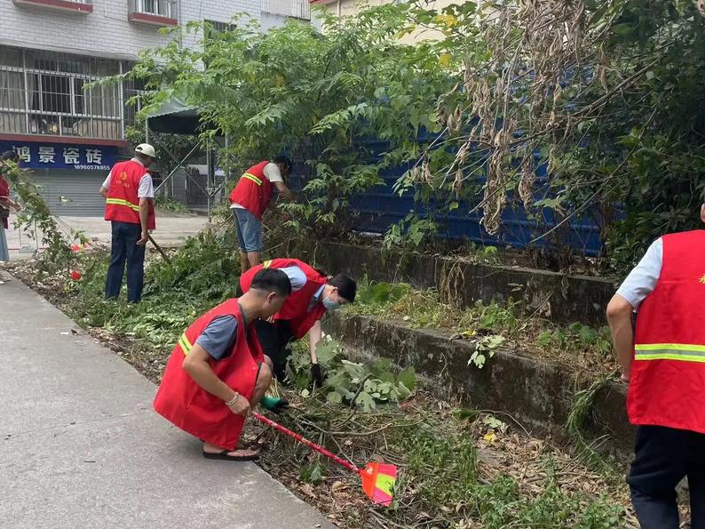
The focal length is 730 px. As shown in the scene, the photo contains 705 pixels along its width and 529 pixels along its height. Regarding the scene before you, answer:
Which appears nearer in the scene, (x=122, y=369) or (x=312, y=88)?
(x=122, y=369)

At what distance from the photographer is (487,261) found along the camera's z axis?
5.82m

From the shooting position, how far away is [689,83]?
3649mm

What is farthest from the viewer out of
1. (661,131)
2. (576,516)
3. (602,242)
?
(602,242)

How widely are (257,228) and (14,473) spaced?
4056 mm

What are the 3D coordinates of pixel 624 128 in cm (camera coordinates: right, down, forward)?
(161, -81, 429)

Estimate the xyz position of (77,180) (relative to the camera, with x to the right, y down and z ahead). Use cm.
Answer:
(-759, -232, 2074)

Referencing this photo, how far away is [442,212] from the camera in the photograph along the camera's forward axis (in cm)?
656

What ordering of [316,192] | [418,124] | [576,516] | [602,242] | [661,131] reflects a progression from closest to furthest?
[576,516]
[661,131]
[602,242]
[418,124]
[316,192]

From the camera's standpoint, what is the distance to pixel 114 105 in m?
20.8

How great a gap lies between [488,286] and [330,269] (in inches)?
93.4

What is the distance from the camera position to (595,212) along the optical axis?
4963 mm

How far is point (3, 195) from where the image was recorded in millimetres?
8825

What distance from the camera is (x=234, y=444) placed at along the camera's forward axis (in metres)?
4.08

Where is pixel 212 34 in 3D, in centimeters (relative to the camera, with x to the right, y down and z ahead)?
(-146, -241, 785)

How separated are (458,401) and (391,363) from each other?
0.55 metres

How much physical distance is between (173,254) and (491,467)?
6.53 meters

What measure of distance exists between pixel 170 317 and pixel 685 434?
5442 millimetres

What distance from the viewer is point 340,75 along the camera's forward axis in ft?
22.3

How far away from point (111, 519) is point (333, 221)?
4481mm

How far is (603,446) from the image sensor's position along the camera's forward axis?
396 centimetres

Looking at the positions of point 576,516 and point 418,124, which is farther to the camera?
point 418,124

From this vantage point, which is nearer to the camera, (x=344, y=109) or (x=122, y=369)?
(x=122, y=369)
